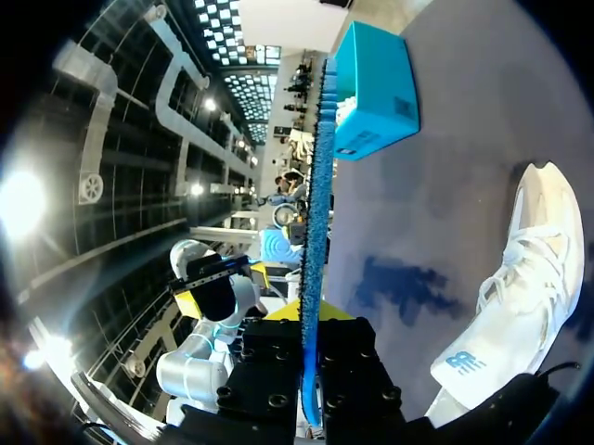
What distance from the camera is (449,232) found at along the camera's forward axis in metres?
0.247

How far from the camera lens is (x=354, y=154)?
1.840ft

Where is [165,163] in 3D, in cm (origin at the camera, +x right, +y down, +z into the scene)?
(-433.3, -193.8, 445.5)

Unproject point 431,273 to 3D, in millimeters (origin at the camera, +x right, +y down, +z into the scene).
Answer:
(208, 79, 282)

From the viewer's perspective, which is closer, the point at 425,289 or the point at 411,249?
the point at 425,289

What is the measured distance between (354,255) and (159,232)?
618.4cm

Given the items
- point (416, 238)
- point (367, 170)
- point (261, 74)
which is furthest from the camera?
point (261, 74)

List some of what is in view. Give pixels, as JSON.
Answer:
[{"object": "shoe", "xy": [520, 269]}, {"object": "insole", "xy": [317, 223]}]

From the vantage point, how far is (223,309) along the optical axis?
274mm

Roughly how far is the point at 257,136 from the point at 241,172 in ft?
5.809

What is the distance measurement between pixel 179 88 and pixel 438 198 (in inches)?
278.01

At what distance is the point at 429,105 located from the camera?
26.5 cm

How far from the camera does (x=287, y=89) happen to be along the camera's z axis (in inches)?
240.71

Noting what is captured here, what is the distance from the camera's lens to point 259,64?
17.742 ft

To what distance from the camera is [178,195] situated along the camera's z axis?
17.719ft

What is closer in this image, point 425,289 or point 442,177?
point 442,177

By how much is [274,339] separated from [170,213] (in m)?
6.752

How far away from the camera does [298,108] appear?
6.474m
